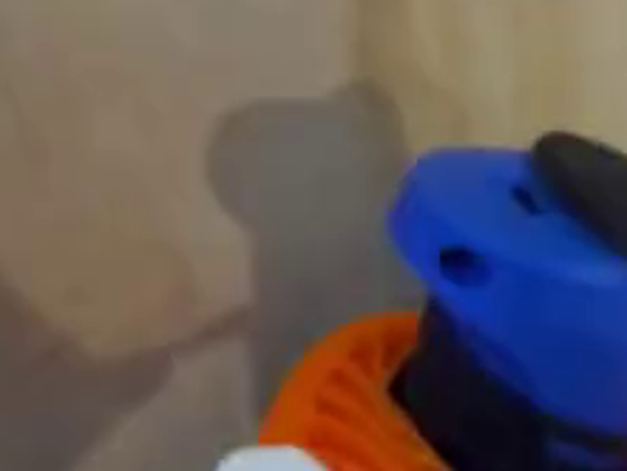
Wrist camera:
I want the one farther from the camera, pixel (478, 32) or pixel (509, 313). pixel (478, 32)
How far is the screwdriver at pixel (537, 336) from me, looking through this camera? 146 millimetres
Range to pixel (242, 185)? 190 millimetres
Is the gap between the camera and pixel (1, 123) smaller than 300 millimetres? yes
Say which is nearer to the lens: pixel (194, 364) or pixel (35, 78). pixel (35, 78)
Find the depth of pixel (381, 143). 208 millimetres
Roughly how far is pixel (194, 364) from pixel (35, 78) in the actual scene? 59 millimetres
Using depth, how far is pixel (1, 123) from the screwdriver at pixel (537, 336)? 81 millimetres
